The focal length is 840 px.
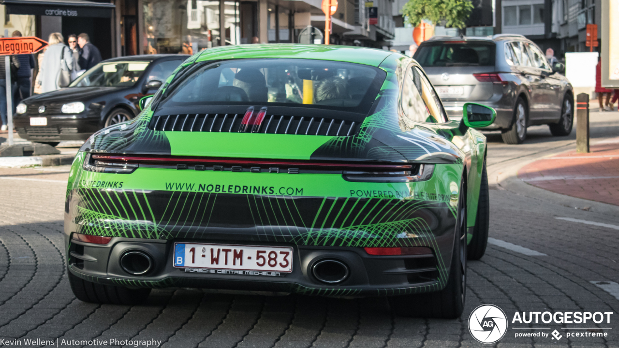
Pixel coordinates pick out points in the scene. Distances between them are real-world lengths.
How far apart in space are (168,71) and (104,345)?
11633 millimetres

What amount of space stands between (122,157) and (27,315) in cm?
105

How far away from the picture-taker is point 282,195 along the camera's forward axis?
3.57 m

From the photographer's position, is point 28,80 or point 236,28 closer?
point 28,80

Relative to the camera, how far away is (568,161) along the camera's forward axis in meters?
12.4

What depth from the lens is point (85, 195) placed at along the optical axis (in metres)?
3.83

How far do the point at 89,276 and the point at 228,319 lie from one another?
28.4 inches

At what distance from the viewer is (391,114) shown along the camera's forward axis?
4.02 metres

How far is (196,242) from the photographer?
12.1ft

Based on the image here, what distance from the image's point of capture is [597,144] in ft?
48.8

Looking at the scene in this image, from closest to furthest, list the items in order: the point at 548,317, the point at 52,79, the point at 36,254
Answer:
the point at 548,317, the point at 36,254, the point at 52,79

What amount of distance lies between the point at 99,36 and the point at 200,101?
21644 mm

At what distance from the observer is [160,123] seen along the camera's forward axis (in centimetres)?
392

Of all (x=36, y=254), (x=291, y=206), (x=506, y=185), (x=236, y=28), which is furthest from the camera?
(x=236, y=28)

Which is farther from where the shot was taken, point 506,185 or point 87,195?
point 506,185

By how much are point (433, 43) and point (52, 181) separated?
748 cm

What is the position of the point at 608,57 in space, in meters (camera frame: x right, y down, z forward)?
(4.29, -1.67, 12.02)

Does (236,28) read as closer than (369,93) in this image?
No

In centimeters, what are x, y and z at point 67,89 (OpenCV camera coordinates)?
(-416, -146, 1441)

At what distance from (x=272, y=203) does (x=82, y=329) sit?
1.15 meters

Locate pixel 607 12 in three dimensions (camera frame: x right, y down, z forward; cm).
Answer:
(428, -232, 1202)

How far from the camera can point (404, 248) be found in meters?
3.64

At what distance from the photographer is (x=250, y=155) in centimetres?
361
